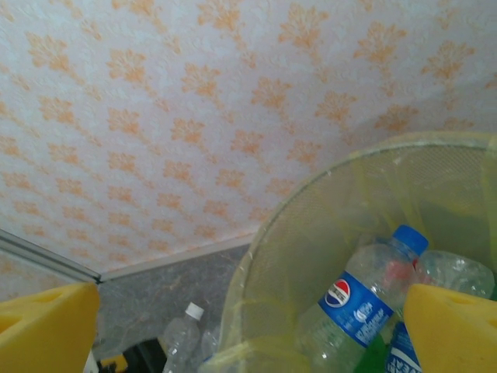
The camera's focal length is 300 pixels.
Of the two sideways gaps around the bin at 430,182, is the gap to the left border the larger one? yes
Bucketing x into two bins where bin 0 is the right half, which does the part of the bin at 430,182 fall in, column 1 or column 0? column 0
